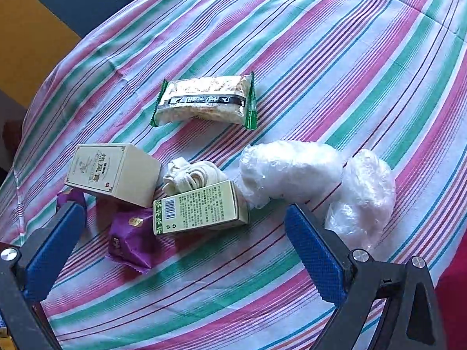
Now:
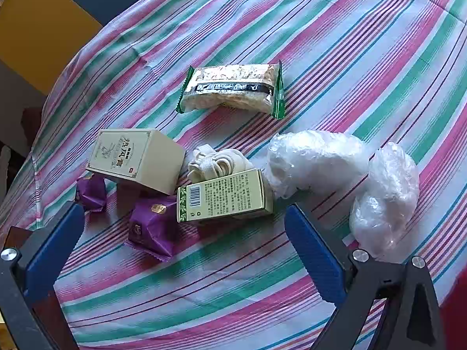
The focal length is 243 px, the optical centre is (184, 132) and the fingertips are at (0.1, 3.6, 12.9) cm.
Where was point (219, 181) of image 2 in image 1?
[193, 193]
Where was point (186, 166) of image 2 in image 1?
[161, 179]
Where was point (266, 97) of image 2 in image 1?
[238, 109]
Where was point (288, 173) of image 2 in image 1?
[260, 184]
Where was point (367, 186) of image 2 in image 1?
[341, 194]
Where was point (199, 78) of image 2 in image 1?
[172, 91]
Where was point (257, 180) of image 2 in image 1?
[229, 192]
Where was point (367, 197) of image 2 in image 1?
[341, 205]
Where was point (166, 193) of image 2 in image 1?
[142, 206]
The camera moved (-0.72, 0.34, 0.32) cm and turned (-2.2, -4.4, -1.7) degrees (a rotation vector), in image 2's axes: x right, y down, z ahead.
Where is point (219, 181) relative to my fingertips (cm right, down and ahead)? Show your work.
Same point in image 1: (193, 193)
Lens distortion: small
With the camera's turn undone = (193, 193) rotated by (2.2, 4.4, 1.7) degrees = (210, 184)
Parallax in x = 210 - 219 = -9 px, too small to triangulate
Estimated depth ≈ 17.6 cm
Right of the camera ≈ 2.7 cm
Down from the camera ≈ 3.6 cm
Offset = (right, down, depth) - fingertips = (2.7, 3.6, 17.6) - (0.1, 3.6, 12.9) = (2.6, 0.0, 4.7) cm
Would the fingertips close on that exact spot? no
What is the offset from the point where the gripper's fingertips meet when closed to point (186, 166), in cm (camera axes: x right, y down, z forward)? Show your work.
Same point in image 1: (161, 179)
Lens distortion: small
With the camera's turn undone = (161, 179) rotated by (2.2, 4.4, 1.7) degrees = (179, 169)
Parallax in x = 179 - 186 = -7 px, too small to triangulate
Estimated depth ≈ 24.2 cm
Right of the camera = (x - centre x) * depth / focal length = (186 - 184) * 24.2 / 243 = 0.2 cm
Down from the camera = (y - centre y) * depth / focal length = (166 - 132) * 24.2 / 243 = 3.4 cm
Offset = (right, down, depth) - fingertips = (0.2, 3.4, 24.2) - (0.1, 3.6, 12.9) = (0.1, -0.2, 11.3) cm
Would the fingertips close on that exact spot? no
